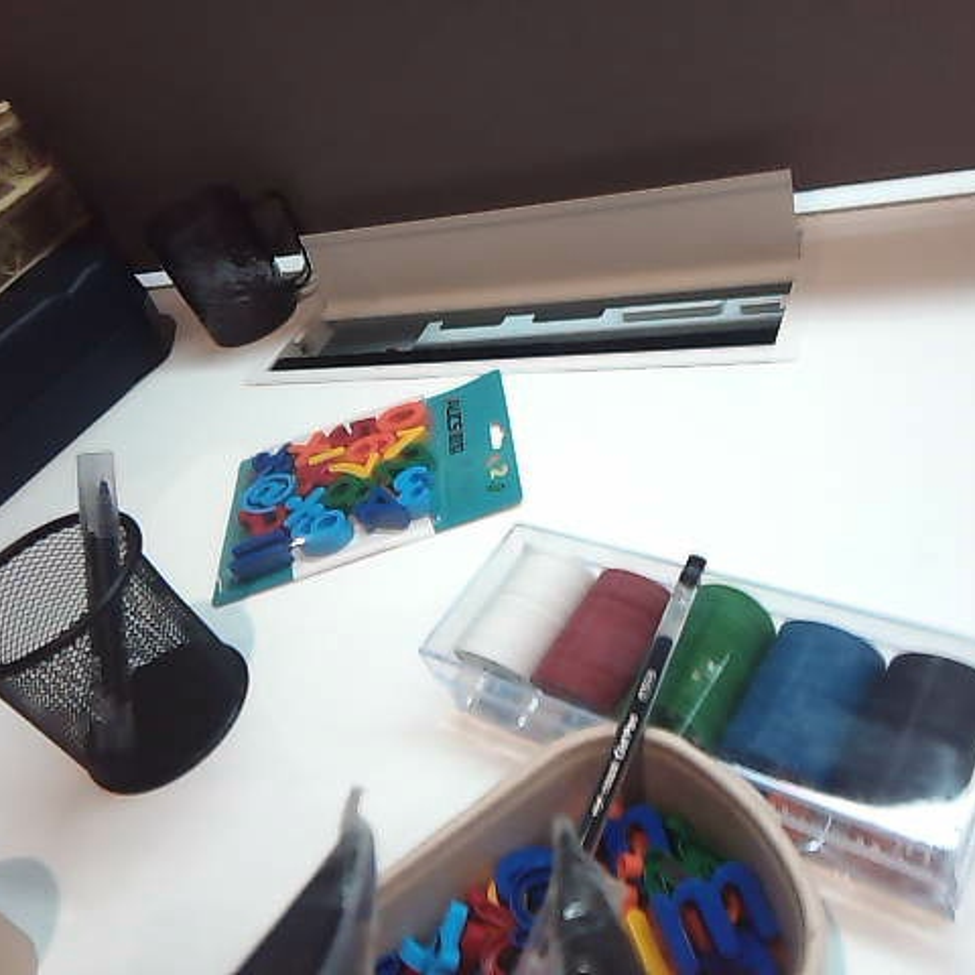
i need the depth for the pen located at 638,703
Spell it out. thirty centimetres
The gripper must shift which way to line up with the pen located at 638,703, left or right? right
